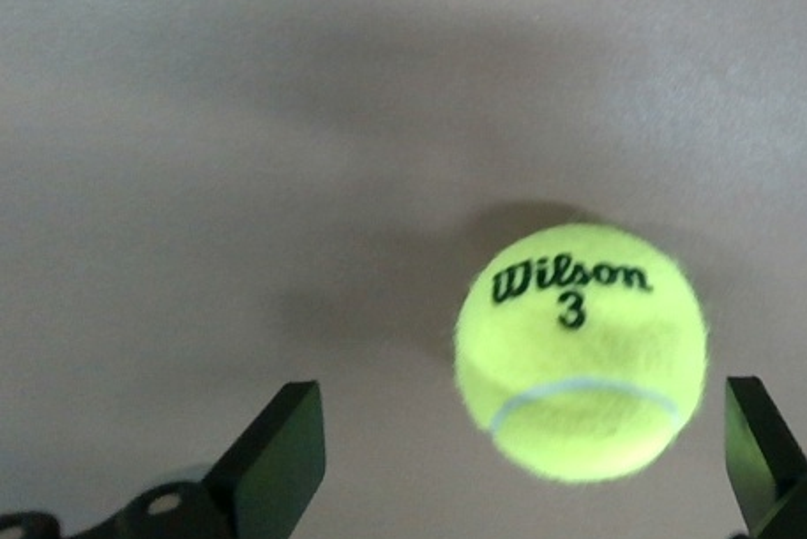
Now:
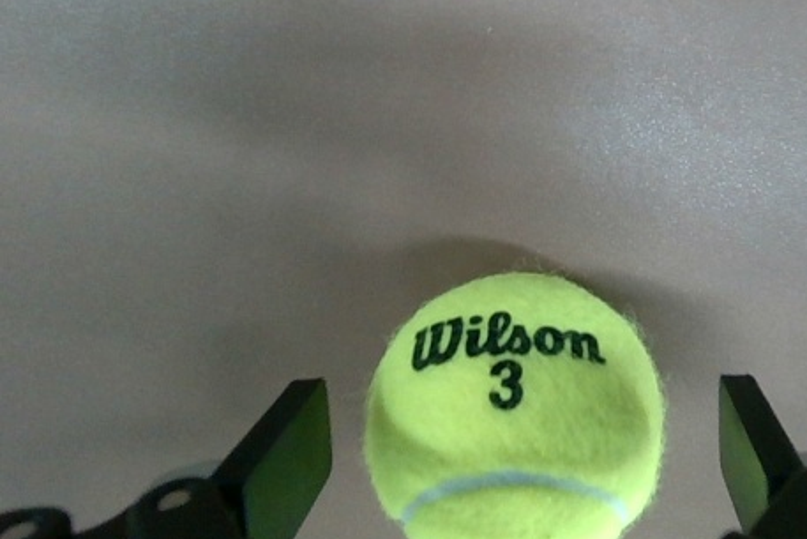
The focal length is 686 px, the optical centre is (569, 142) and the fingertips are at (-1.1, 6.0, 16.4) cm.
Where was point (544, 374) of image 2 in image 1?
[602, 300]
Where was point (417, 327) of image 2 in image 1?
[494, 271]
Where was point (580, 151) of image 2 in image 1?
[621, 119]
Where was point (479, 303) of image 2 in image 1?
[544, 247]
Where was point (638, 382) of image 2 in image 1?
[682, 306]
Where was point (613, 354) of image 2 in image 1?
[660, 283]
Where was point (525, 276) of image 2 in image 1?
[581, 226]
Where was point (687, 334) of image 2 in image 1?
[725, 274]
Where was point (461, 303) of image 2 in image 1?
[529, 249]
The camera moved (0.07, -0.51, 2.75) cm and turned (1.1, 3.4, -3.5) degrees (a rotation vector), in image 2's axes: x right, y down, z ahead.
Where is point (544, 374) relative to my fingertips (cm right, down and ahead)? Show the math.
Match in image 1: (602, 300)
Lens distortion: small
With the camera's turn undone = (602, 300) rotated by (-1.1, -3.4, 3.5) degrees = (551, 314)
Disparity in y = 314 - 374 = -60 px
Pixels from centre = 314 - 142 = 172 px
Depth = (focal length · move down - pixels from centre · move ahead) / disparity = (686 · (-0.51) - 172 · 2.75) / (-60) = (-349.86 - 473) / (-60) = -822.86 / (-60) = 13.7 cm
Right of the camera = (x - centre x) · depth / focal length = (544 - 569) · 13.7 / 686 = -0.5 cm
Down from the camera = (y - centre y) · depth / focal length = (374 - 142) · 13.7 / 686 = 4.6 cm
From the fingertips = (right, down, depth) - fingertips = (-0.5, 4.6, 13.7) - (-1.1, 6.0, 16.4) = (0.6, -1.4, -2.7) cm
Between the fingers? maybe
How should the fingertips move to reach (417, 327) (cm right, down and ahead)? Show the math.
Match in image 1: (494, 271)
Lens distortion: small
With the camera's turn undone = (494, 271) rotated by (-1.1, -3.4, 3.5) degrees = (444, 280)
Disparity in y = 280 - 327 = -47 px
Pixels from centre = 280 - 142 = 138 px
Depth = (focal length · move down - pixels from centre · move ahead) / disparity = (686 · (-0.51) - 138 · 2.75) / (-47) = (-349.86 - 379.5) / (-47) = -729.36 / (-47) = 15.5 cm
Right of the camera = (x - centre x) · depth / focal length = (417 - 569) · 15.5 / 686 = -3.4 cm
Down from the camera = (y - centre y) · depth / focal length = (327 - 142) · 15.5 / 686 = 4.2 cm
From the fingertips = (right, down, depth) - fingertips = (-3.4, 4.2, 15.5) - (-1.1, 6.0, 16.4) = (-2.3, -1.8, -0.9) cm
Between the fingers? no
